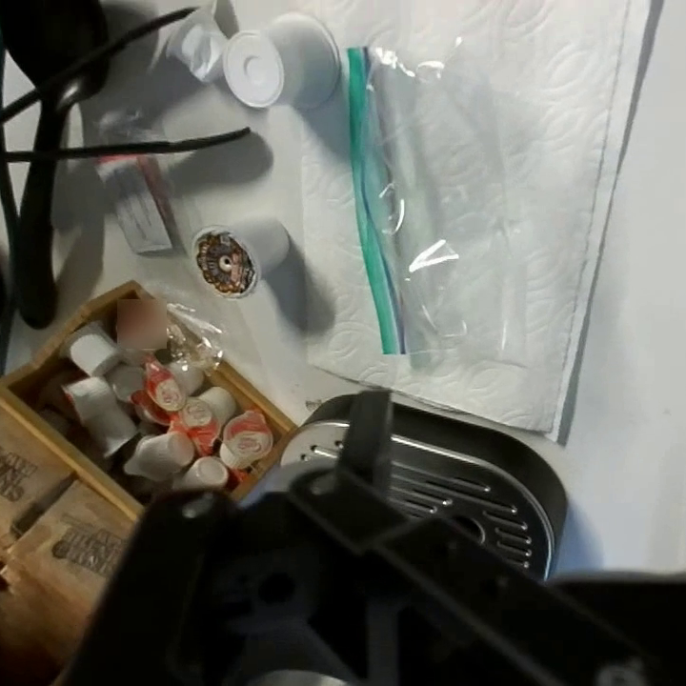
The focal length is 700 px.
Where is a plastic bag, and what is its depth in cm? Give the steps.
Location: (434, 227)
Edge pixels: (412, 66), (457, 350)
Apparent size = √((457 - 412)² + (350 - 66)²) = 288 px
Real size ≈ 16.8 cm
Distance from the camera = focal length · real size / apparent size = 700 · 16.8 / 288 = 40.8 cm
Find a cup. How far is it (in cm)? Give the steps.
Location: (282, 58)
Edge pixels: (223, 60), (339, 60)
Apparent size = 339 - 223 = 116 px
Real size ≈ 6.1 cm
Distance from the camera = focal length · real size / apparent size = 700 · 6.1 / 116 = 36.8 cm
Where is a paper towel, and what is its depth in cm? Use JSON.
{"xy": [557, 46], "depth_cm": 34.3}
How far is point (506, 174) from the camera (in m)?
0.381
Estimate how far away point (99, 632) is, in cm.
8.3
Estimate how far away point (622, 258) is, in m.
0.382
